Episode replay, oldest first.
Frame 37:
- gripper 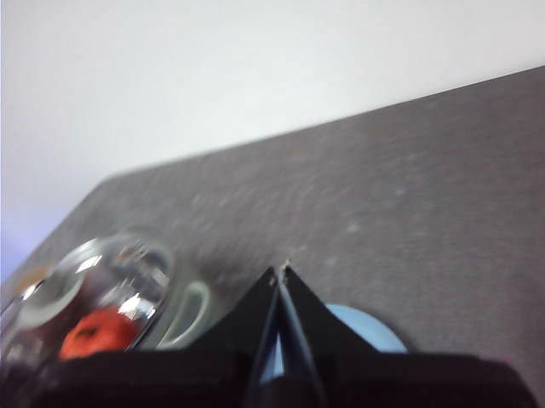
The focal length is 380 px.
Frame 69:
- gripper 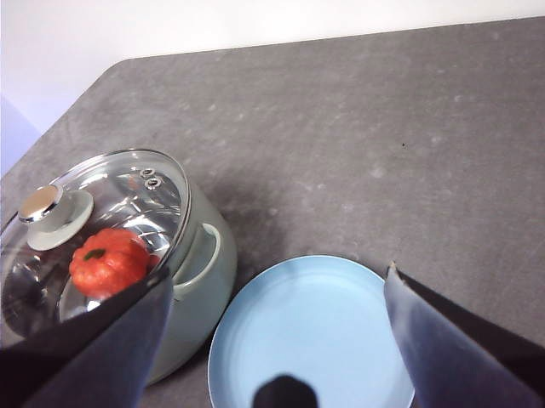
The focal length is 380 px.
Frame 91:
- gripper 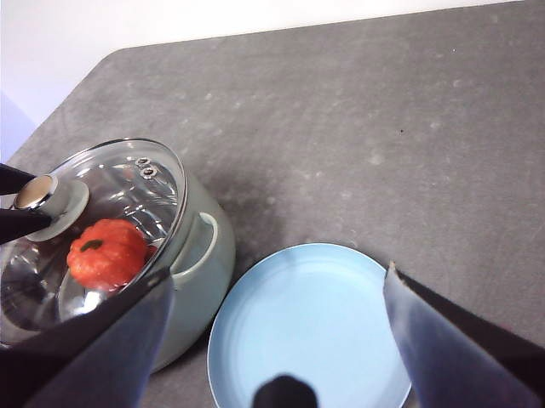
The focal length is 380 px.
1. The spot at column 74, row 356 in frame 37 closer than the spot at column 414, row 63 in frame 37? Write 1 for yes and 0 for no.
1
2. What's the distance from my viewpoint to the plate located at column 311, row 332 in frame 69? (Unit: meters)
0.391
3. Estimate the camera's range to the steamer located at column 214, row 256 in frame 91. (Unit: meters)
0.338
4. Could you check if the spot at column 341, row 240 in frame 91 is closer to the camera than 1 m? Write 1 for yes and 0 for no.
1
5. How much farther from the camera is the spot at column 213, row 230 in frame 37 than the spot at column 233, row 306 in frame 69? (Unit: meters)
0.247
